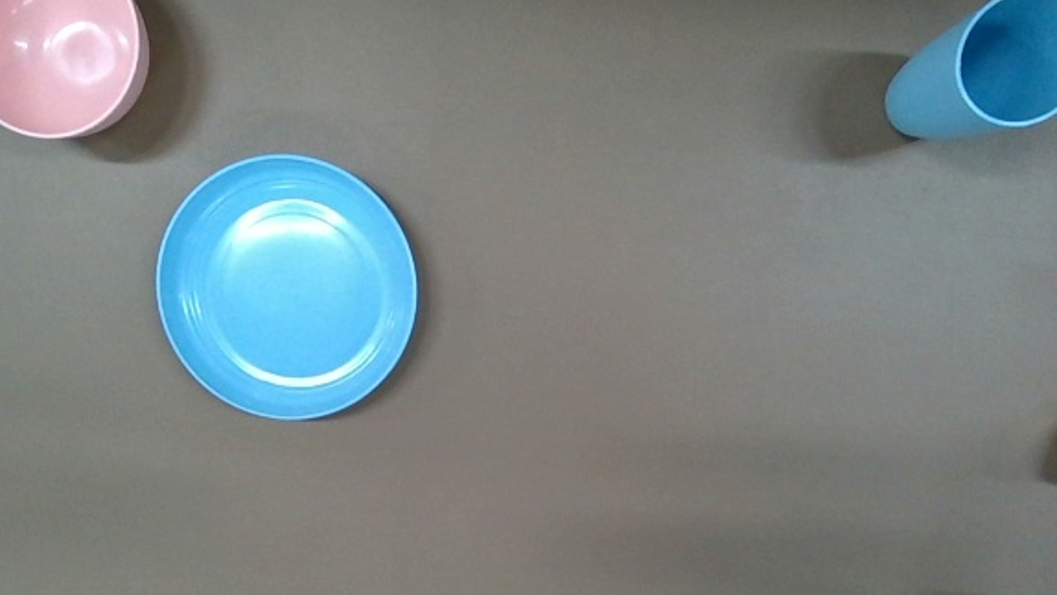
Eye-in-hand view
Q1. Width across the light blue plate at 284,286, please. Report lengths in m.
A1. Side to side, the width of the light blue plate at 284,286 is about 0.200m.

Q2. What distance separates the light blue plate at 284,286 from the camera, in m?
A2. The distance from the camera to the light blue plate at 284,286 is 0.549m.

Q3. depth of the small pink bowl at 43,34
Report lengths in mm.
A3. The small pink bowl at 43,34 has a depth from the camera of 521mm.

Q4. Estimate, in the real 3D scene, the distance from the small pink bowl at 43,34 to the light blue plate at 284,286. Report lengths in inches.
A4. Measured point to point, the small pink bowl at 43,34 and the light blue plate at 284,286 are 10.0in apart.

